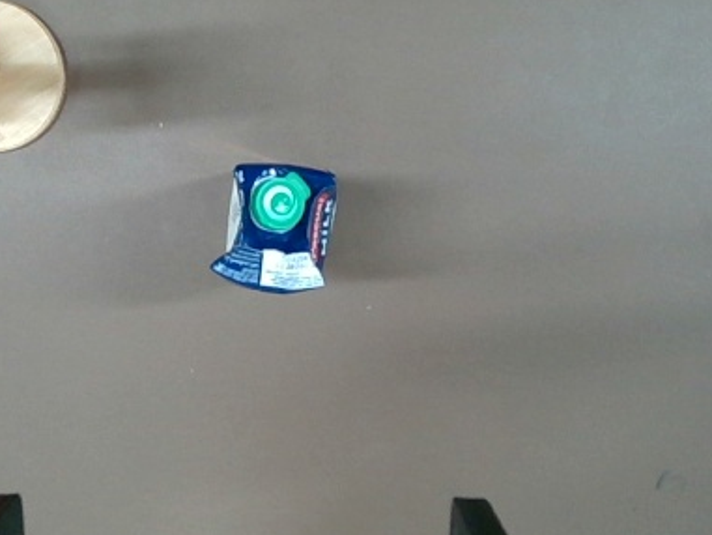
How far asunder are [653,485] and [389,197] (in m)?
0.355

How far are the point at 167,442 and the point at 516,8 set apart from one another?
0.479 meters

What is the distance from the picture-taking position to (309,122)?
24.09 inches

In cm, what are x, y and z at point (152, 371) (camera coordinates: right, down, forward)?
(-18.0, 9.2, 62.5)

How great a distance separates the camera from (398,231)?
630mm

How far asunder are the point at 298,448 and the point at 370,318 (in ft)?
0.437

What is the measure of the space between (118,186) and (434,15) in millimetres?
302

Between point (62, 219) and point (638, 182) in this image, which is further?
point (638, 182)

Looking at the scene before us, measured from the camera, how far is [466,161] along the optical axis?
62.9 cm

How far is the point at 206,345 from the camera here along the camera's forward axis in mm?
627

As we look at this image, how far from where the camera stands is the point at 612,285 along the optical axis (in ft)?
2.146

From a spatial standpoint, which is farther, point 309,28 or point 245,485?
point 245,485

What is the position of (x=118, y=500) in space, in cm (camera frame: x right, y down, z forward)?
(-21.5, 21.1, 63.6)

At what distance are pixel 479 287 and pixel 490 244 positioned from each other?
0.038 m

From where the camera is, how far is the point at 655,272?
65.6 centimetres

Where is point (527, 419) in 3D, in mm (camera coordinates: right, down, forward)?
(151, 136, 663)

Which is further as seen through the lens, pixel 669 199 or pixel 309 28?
pixel 669 199

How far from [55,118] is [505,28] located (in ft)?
1.266

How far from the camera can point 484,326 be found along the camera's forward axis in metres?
0.648

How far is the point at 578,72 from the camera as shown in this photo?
24.77 inches

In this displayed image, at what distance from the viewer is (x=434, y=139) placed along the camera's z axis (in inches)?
24.56
